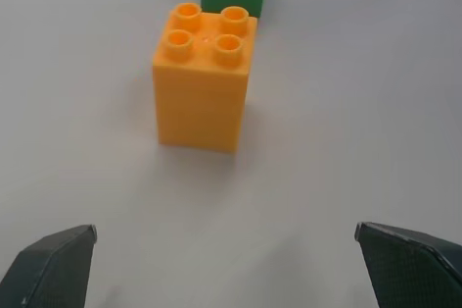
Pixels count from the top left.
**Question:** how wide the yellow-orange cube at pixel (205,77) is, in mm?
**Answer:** Approx. 31 mm

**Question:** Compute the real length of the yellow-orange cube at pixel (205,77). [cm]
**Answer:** Approx. 4.8 cm

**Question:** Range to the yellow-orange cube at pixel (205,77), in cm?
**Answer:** Approx. 12.5 cm

